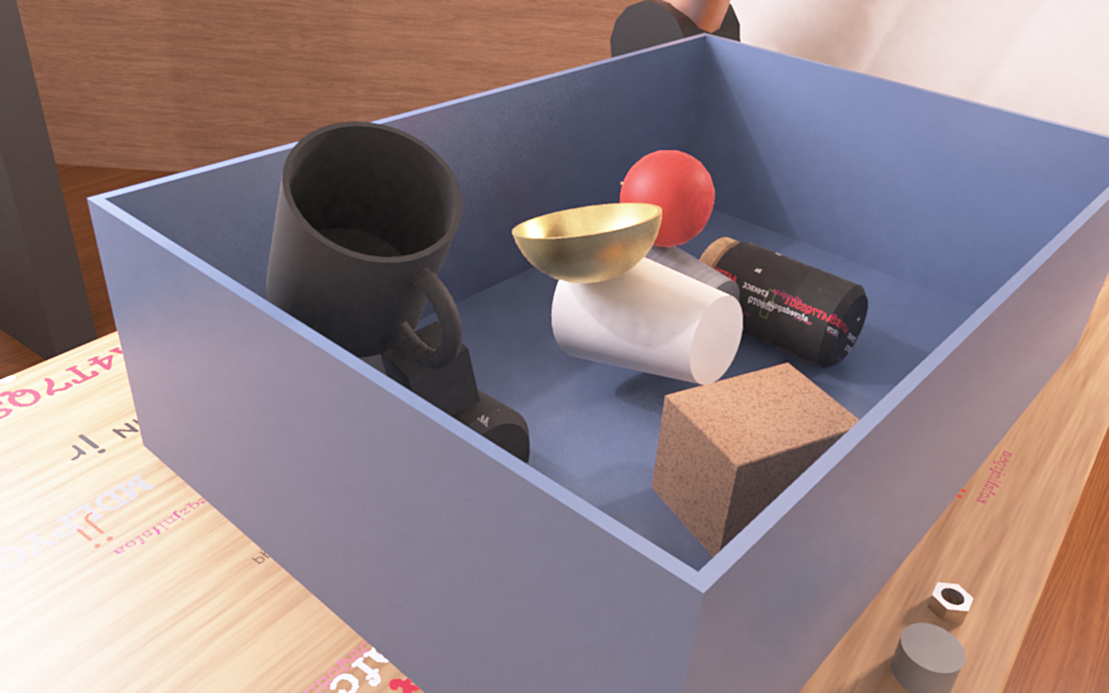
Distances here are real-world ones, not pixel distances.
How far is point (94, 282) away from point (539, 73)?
1.52 metres

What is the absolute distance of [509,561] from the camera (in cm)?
35.6

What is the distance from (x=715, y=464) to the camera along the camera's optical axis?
512 millimetres

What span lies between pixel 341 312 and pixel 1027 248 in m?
0.59

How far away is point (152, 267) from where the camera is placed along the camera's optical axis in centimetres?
47.9

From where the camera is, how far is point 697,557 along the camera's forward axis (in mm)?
534

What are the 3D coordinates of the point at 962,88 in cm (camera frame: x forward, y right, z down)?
(105.3, 46.1, -29.2)

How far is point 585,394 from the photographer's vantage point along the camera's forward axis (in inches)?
26.17

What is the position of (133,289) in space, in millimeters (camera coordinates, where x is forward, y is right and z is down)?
(507, -229, -31)

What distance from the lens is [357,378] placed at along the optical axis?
382mm

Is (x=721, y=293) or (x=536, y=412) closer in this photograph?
(x=721, y=293)

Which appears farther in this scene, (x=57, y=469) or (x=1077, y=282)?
(x=1077, y=282)

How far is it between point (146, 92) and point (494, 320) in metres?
2.89

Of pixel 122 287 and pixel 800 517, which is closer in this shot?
pixel 800 517

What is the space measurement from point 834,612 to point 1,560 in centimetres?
44.1

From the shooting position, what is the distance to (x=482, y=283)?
2.557 feet

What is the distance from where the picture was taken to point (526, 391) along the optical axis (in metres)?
0.66
